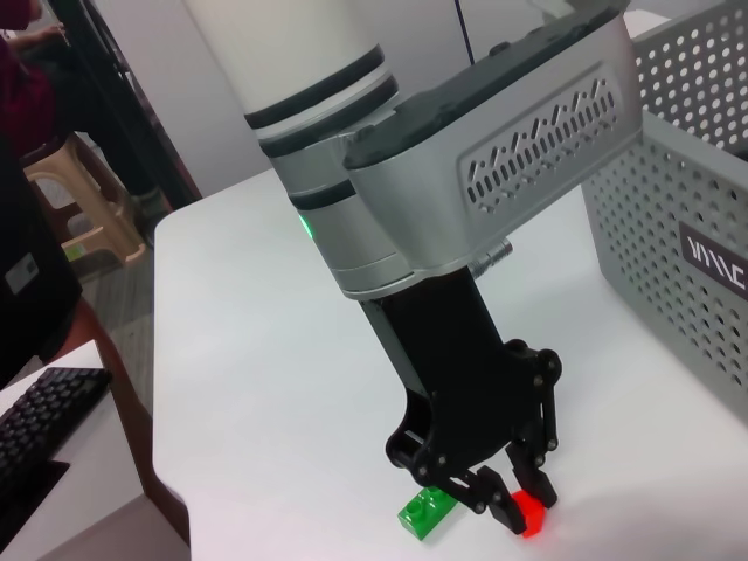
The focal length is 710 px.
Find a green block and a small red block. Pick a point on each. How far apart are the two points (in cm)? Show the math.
Green block: pixel (423, 513), depth ≈ 36.7 cm
Small red block: pixel (527, 516), depth ≈ 34.7 cm
Gap in the image plane ≈ 5.0 cm
Depth gap = 36.7 − 34.7 = 2.0 cm
Distance = √(gap in the image plane² + depth gap²) = √(5.0² + 2.0²) = 5.4 cm
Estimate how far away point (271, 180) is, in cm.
76.8
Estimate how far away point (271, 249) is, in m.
0.651
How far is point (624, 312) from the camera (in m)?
0.443
